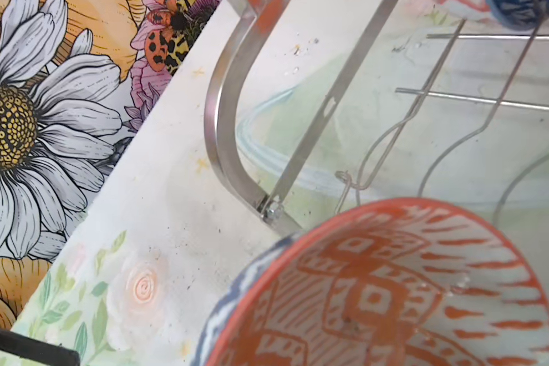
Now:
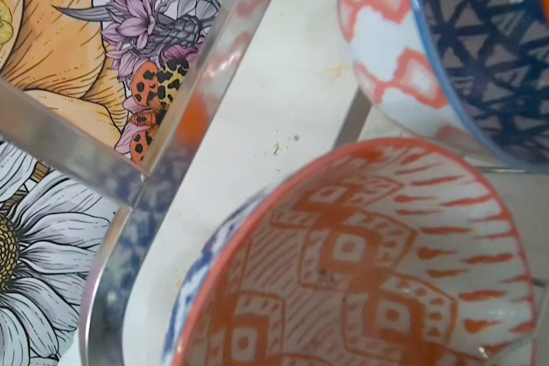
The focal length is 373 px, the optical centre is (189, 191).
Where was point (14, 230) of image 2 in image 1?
[34, 110]
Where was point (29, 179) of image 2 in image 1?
[51, 62]
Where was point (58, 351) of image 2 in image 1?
[66, 228]
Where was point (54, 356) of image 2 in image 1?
[62, 232]
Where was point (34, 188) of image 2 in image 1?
[54, 71]
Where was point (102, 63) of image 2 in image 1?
out of view
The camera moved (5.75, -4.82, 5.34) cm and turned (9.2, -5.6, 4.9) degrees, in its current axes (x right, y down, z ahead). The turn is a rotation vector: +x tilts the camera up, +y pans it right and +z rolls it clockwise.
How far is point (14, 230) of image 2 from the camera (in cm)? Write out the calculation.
Same point in image 1: (34, 110)
Lens distortion: small
Corrected for the turn = (34, 110) rotated by (-9.2, 5.6, -4.9) degrees = (74, 184)
Shift in x = 74 − 14 = 60 px
Pixels from centre = 74 − 189 = -115 px
Depth = (focal length × move right − pixels from centre × move ahead) ÷ shift = (373 × 5.75 − (-115) × 5.34) ÷ 60 = (2144.75 − (-614.1)) ÷ 60 = 2758.85 ÷ 60 = 46.0 cm
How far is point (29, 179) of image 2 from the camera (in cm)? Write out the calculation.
Same point in image 1: (51, 62)
Lens distortion: small, but non-square pixels can throw off triangulation
Depth by eye ≈ 45.8 cm
